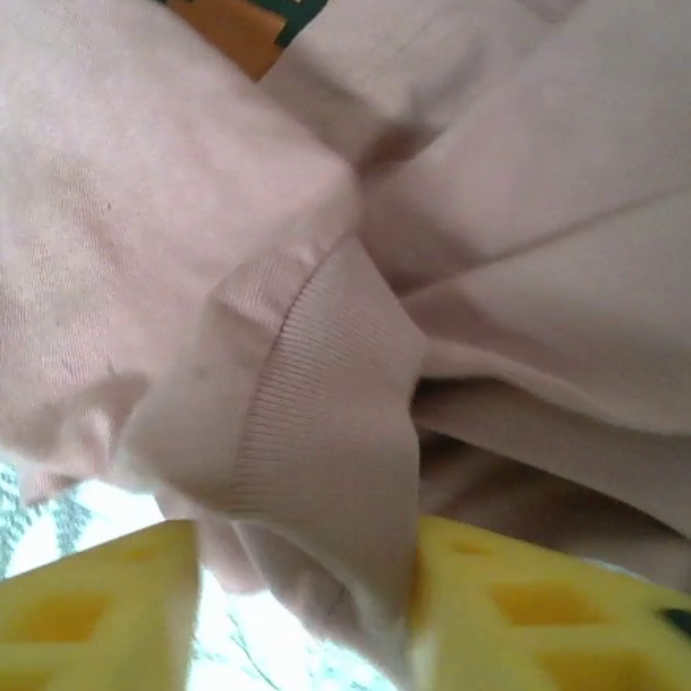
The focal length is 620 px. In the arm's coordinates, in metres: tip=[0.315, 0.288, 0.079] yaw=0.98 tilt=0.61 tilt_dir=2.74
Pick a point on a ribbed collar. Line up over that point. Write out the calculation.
Ribbed collar: pixel (321, 391)
Spot straight below the gripper: (301, 546)
Gap right in the image ≈ 0.005 m
Gap up in the image ≈ 0.023 m
Image right, in the arm's axes = (cos(yaw), sin(yaw)) = (cos(0.98), sin(0.98)) = (0.557, 0.830)
Image up, in the arm's axes = (-sin(yaw), cos(yaw)) = (-0.830, 0.557)
Move = gap right * image right + gap up * image up = 0.005 * (0.557, 0.830) + 0.023 * (-0.830, 0.557) = (-0.016, 0.017) m
Target = tip + move = (0.315, 0.288) + (-0.016, 0.017) = (0.299, 0.305) m
Length of the move = sqrt((-0.016)^2 + 0.017^2) = 0.023 m
Lined up before moving (within 0.02 m)? 0.023 >= 0.02, so no
